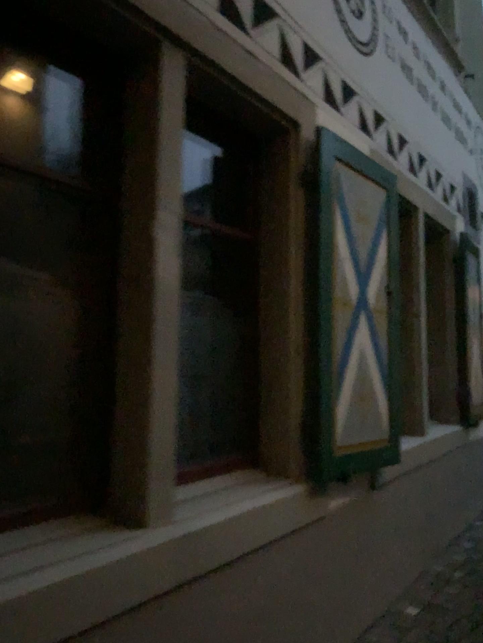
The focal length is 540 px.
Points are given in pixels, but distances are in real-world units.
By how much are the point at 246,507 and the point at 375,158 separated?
211 cm

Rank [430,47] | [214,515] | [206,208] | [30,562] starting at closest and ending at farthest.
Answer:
[30,562]
[214,515]
[206,208]
[430,47]

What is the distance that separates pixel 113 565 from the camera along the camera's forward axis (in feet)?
4.62

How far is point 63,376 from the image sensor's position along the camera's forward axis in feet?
5.36

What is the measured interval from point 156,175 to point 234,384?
3.34 ft

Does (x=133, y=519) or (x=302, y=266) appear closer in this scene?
(x=133, y=519)

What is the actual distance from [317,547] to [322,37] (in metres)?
2.33

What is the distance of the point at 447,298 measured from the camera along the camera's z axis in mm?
4410

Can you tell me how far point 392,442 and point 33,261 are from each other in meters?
1.99

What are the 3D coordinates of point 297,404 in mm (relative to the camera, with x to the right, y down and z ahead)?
(235, 376, 2271)

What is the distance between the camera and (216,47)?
192 centimetres

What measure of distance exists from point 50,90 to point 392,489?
2617 mm

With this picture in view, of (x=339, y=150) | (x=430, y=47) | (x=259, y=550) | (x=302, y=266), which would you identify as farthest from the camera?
(x=430, y=47)

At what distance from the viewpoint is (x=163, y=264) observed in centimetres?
167

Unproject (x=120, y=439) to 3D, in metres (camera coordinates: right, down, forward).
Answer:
(-0.36, 0.38, 1.66)

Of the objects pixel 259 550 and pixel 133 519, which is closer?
pixel 133 519

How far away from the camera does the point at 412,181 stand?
12.1ft

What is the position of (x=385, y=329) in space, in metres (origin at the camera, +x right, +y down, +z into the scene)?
(0.77, 0.08, 2.91)

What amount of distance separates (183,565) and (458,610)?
198cm

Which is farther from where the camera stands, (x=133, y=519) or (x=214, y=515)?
(x=214, y=515)

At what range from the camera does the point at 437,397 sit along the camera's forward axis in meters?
4.26

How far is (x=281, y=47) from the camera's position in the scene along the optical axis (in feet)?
7.50

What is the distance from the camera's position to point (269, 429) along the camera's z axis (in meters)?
2.29
